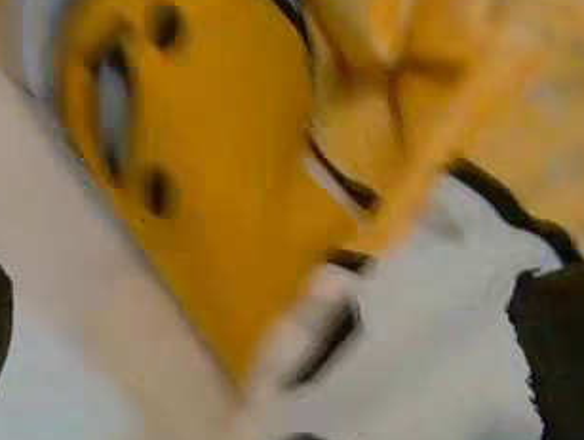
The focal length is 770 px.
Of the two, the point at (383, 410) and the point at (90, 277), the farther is the point at (90, 277).
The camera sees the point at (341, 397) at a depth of 0.164 m.
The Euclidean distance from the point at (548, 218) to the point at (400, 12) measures 0.083 m.
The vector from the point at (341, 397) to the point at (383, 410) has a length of 0.009 m.
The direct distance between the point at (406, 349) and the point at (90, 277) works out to 0.098 m.
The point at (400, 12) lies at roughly 0.234 m from the camera.
